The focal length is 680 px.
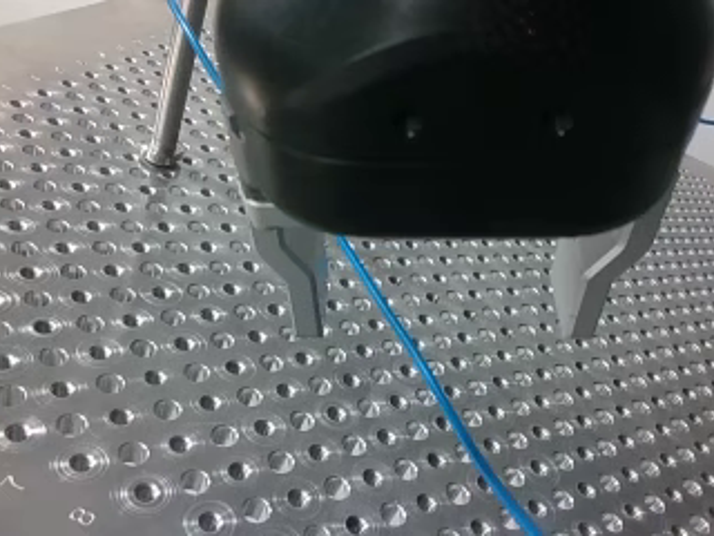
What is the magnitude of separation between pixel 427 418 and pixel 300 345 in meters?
0.058

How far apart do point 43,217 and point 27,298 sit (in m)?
0.048

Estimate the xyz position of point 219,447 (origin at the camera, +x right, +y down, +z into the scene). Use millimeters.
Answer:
(-43, 57, 216)

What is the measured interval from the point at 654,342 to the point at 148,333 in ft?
0.883

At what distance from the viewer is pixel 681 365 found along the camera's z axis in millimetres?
358

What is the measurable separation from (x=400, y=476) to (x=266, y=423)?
0.049 m

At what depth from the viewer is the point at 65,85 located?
375 mm

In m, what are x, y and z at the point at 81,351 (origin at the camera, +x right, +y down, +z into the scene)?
(-0.091, 0.028, 0.229)

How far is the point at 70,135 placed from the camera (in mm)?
333

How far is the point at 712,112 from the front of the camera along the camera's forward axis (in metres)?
1.110

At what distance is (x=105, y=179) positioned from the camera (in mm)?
313

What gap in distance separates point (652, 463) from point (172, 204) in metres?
0.241

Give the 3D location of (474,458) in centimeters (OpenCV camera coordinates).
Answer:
(4.3, 7.1, 24.8)

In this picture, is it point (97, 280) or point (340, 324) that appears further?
point (340, 324)

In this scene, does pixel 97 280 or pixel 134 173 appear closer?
pixel 97 280

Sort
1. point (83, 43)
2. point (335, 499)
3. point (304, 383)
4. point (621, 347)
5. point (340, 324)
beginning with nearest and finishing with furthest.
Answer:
1. point (335, 499)
2. point (304, 383)
3. point (340, 324)
4. point (621, 347)
5. point (83, 43)

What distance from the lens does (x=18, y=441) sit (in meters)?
0.196

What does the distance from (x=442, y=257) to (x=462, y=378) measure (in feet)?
0.310

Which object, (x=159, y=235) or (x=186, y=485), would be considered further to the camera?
(x=159, y=235)

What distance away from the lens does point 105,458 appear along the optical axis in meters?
0.200

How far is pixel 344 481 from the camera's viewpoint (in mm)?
222

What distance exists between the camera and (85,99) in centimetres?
36.5

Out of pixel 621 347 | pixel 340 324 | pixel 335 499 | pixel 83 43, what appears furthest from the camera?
pixel 83 43
